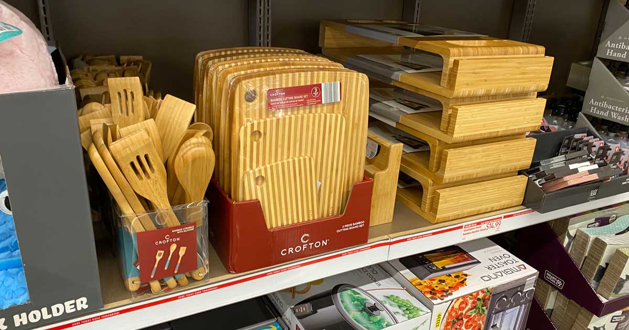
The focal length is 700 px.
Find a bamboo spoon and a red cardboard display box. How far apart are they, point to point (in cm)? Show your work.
Bamboo spoon: pixel (129, 199), depth ≈ 123.3 cm
Red cardboard display box: pixel (285, 241), depth ≈ 140.6 cm
Offset in the image plane ≈ 28.4 cm
Depth offset = 140.6 − 123.3 = 17.3 cm
Distance = √(offset in the image plane² + depth offset²) = √(28.4² + 17.3²) = 33.3 cm
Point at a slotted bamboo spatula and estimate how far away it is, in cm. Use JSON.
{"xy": [145, 175], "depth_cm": 123.0}
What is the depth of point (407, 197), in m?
1.75
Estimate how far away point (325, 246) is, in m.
1.47
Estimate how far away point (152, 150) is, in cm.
121.5
